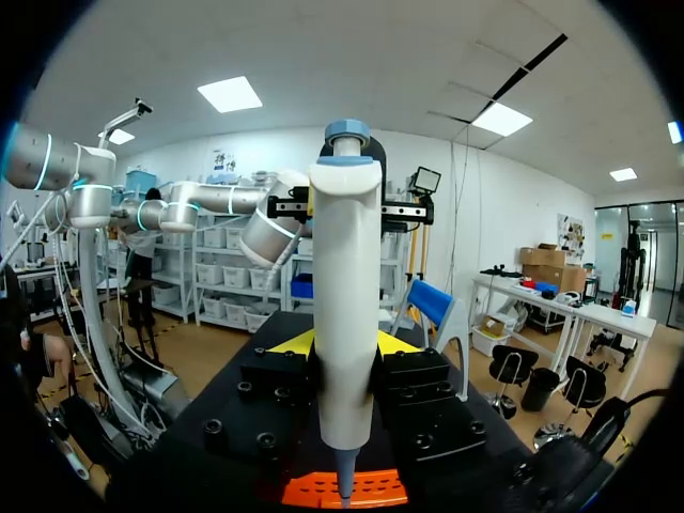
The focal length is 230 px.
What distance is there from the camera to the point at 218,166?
8.758 feet

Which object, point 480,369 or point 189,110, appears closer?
point 480,369

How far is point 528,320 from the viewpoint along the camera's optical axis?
2.452 meters

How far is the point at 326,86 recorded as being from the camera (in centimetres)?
180.8

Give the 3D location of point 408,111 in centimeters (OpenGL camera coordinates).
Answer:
(71.3, 158.1, -216.8)

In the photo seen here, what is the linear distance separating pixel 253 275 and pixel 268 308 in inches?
16.22

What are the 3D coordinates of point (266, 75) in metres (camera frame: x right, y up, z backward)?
(-0.756, 1.651, -1.563)

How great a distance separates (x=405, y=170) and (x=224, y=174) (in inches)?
96.09

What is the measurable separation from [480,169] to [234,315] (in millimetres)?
3762

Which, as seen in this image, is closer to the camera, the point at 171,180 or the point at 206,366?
the point at 206,366

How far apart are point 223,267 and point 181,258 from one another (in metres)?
0.623

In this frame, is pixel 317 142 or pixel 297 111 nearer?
pixel 297 111

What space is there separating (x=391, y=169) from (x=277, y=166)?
147.2 cm

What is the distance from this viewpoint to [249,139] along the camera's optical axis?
2.671 meters

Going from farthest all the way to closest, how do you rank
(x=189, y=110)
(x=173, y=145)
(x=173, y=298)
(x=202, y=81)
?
(x=173, y=145) → (x=173, y=298) → (x=189, y=110) → (x=202, y=81)

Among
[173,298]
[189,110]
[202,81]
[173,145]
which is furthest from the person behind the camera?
[173,145]

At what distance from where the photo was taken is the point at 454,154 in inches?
106.98

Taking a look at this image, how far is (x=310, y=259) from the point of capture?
7.103 feet

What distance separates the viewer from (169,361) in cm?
134.1

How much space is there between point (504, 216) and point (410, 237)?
1856 millimetres

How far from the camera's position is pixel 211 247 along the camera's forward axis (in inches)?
87.52

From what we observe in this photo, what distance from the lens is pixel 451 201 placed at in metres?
2.741

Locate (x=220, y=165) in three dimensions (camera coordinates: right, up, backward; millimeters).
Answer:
(-1776, 1194, -2670)
